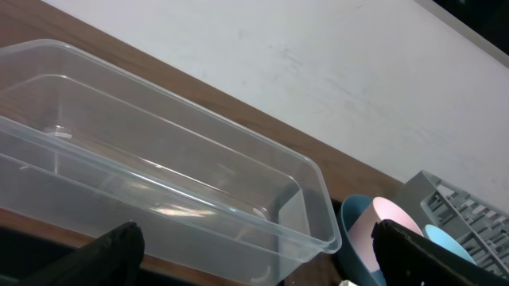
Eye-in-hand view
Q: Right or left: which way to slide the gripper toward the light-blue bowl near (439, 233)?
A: Right
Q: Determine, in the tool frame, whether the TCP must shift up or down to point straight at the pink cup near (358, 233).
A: Down
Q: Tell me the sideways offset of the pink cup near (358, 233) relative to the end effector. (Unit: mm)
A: 133 mm right
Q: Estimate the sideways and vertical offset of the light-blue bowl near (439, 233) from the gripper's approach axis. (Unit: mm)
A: 263 mm right, 206 mm down
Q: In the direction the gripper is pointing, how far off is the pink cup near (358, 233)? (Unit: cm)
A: Around 18 cm
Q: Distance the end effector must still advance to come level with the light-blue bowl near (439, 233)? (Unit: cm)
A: Around 20 cm
